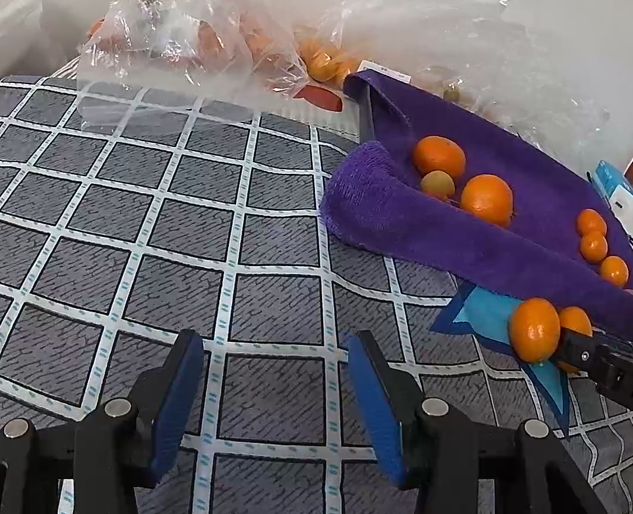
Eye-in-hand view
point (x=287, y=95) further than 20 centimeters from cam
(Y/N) Y.
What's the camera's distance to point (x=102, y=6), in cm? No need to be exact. 34 centimeters.
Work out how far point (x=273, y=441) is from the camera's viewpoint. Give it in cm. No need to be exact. 11 centimeters.
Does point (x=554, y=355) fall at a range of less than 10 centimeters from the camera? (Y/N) N.
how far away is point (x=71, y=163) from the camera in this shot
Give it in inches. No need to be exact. 6 inches.
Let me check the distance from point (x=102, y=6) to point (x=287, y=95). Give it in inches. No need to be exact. 13 inches.
